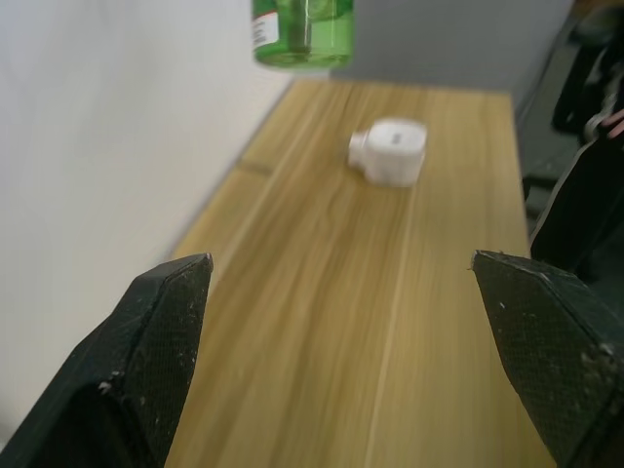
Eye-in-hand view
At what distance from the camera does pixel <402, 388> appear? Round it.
9 inches
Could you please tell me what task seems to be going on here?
Possibly handling small tabletop items
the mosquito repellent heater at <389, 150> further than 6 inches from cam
Yes
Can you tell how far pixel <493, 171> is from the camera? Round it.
15 inches
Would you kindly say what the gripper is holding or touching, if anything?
The gripper's jaws are open and do not appear to be holding or touching anything.
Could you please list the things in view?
In view are a wooden surface, a small white object with a protruding part, the lower part of a green bottle with a white label, a pale wall, dark blurry shapes in the background and two black gripper jaws.
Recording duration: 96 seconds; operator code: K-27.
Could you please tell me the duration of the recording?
96 seconds
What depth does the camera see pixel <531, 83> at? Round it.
33 inches
